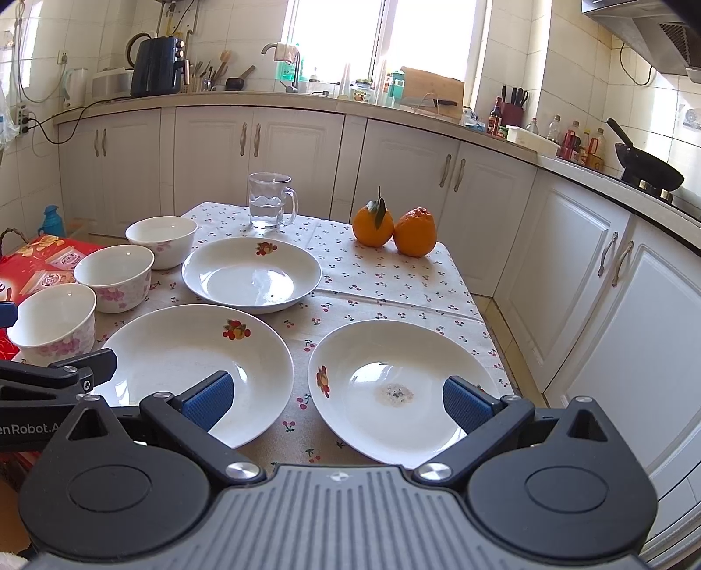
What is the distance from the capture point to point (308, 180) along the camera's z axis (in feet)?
4.16

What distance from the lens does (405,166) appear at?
3.952 feet

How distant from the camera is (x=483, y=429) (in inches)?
2.78

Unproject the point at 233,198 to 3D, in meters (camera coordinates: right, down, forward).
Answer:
(-0.461, -0.447, 1.323)

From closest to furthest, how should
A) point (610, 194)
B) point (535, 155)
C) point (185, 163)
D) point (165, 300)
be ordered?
point (165, 300), point (610, 194), point (535, 155), point (185, 163)

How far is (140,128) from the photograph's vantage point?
1142 millimetres

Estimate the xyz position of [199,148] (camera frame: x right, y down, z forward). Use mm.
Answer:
(-604, -658, 1204)

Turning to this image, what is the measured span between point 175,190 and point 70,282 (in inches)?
42.54

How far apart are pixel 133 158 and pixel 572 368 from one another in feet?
6.46

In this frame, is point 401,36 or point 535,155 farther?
point 401,36

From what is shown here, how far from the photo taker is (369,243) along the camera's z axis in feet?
1.95

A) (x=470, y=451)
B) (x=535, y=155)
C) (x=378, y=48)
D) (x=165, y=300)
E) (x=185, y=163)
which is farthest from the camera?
(x=378, y=48)

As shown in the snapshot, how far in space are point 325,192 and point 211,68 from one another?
1.03 meters

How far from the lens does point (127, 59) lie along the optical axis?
3.992 ft

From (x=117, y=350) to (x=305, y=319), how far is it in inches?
8.41

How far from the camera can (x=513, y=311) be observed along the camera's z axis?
1.26 m

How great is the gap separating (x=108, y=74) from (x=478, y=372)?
1.93 m

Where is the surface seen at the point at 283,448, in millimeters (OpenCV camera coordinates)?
(-44, 115, 235)

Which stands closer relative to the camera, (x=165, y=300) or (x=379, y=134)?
(x=165, y=300)

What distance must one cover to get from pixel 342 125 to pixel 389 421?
1.17 m

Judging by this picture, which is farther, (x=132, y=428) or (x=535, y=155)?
(x=535, y=155)

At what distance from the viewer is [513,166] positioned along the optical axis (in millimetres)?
1138

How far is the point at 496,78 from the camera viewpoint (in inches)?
52.07
